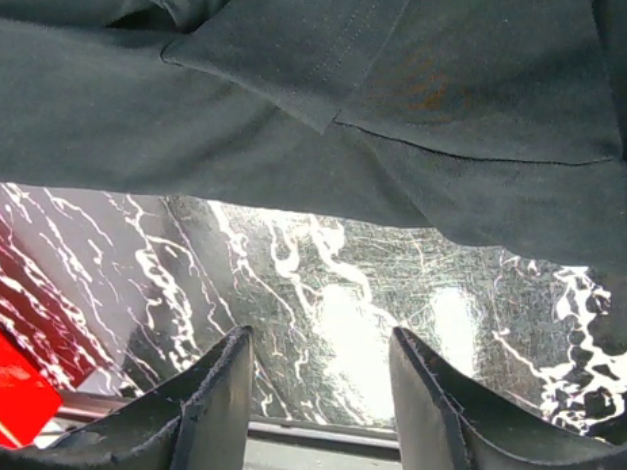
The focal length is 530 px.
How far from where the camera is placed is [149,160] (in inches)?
12.60

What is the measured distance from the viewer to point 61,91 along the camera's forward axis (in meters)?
0.33

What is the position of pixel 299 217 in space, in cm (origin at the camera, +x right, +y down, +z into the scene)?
(-0.8, -1.1, 33.1)

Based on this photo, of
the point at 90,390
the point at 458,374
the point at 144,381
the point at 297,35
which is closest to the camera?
the point at 458,374

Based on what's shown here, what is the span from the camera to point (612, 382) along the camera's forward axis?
1.014ft

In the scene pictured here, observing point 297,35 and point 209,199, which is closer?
point 297,35

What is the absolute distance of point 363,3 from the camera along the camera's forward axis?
0.714ft

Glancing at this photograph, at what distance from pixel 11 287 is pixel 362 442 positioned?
1.280 ft

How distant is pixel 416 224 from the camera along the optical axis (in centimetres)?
26.4

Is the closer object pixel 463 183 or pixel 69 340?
pixel 463 183

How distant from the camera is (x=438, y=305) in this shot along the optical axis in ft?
1.08

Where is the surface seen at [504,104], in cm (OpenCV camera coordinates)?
(7.5, -5.1, 20.8)

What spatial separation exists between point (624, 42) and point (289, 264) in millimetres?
229

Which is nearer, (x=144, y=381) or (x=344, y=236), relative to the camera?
(x=344, y=236)

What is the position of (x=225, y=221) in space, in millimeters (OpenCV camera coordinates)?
(-59, -9, 361)

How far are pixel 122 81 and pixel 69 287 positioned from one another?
27.1 centimetres

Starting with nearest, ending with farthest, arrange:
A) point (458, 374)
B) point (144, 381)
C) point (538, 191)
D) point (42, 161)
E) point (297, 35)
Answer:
point (458, 374), point (538, 191), point (297, 35), point (42, 161), point (144, 381)

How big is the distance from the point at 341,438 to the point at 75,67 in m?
0.36

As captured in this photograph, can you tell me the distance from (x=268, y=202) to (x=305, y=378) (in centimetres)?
19.2

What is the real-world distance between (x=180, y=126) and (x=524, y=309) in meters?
0.22

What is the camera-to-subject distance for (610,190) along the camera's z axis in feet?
0.63

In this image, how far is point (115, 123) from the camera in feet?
1.05

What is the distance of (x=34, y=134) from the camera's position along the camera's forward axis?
14.14 inches
